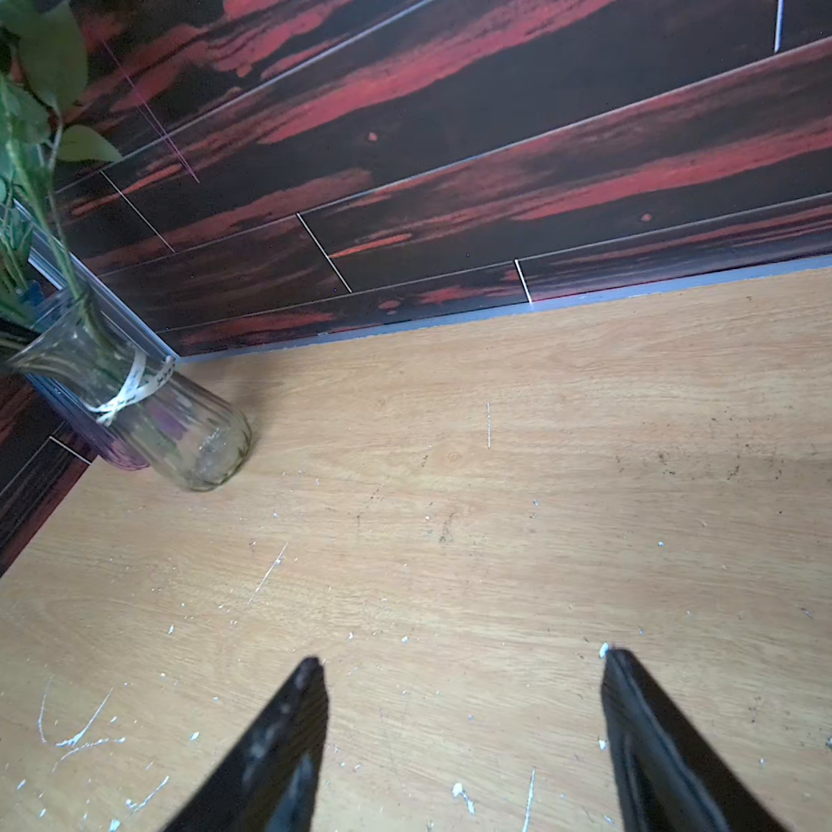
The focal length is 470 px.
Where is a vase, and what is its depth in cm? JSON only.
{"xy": [175, 423], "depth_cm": 48.6}
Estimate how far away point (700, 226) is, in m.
0.422
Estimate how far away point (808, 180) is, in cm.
37.2
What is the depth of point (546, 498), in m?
0.359
